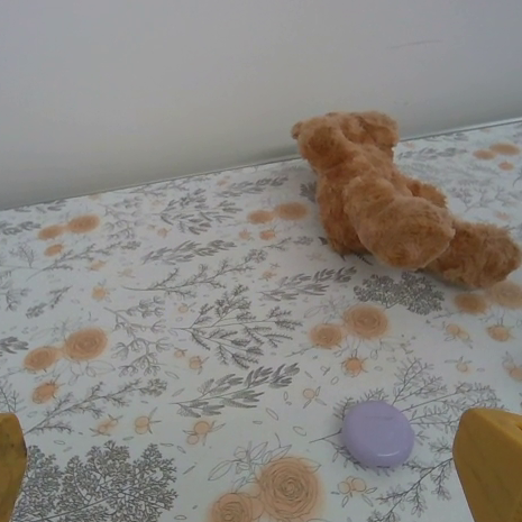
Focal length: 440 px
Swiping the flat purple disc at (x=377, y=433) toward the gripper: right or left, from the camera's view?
left
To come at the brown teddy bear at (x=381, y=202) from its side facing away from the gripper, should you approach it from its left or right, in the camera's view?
right
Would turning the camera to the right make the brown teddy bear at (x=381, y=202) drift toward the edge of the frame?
no
